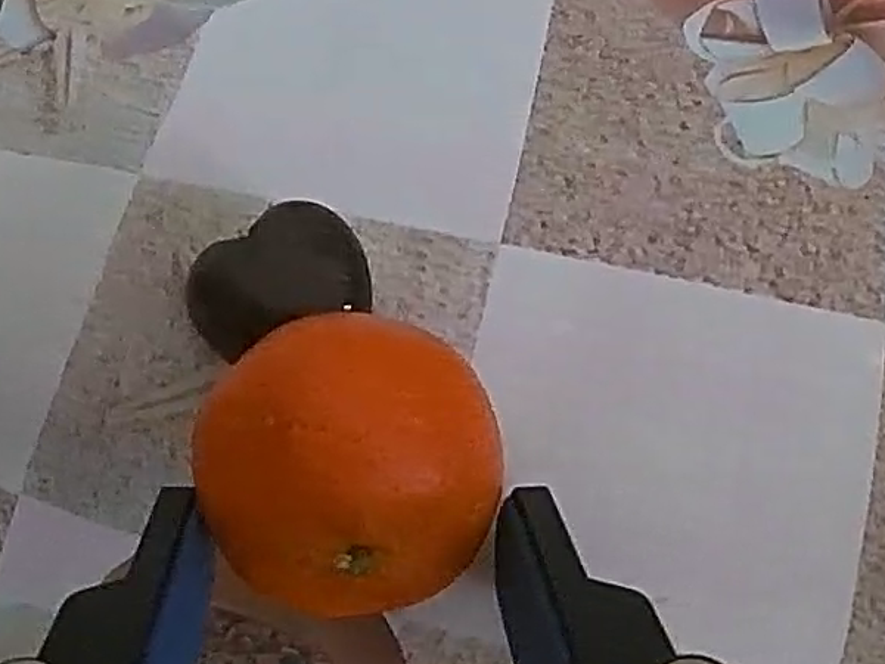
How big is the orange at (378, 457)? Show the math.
True span ≈ 3.8 cm
Edge pixels: (196, 494), (498, 434)
Span in pixels = √((498 - 196)² + (494 - 434)²) = 308 px
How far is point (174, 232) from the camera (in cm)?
15.7
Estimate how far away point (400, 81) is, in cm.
16.0
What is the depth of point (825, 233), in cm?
13.5
